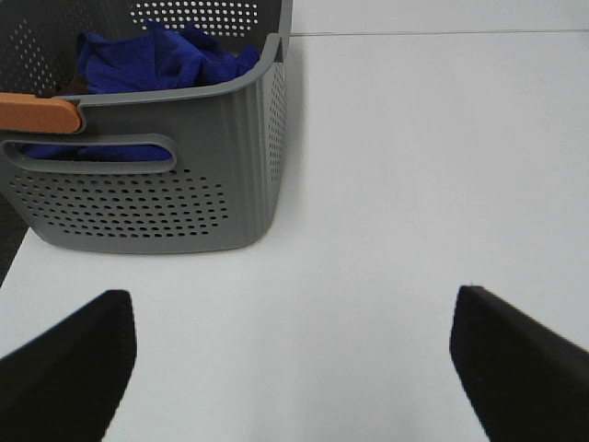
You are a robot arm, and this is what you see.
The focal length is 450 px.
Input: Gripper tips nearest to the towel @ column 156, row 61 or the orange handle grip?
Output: the orange handle grip
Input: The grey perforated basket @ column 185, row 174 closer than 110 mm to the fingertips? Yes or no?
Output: no
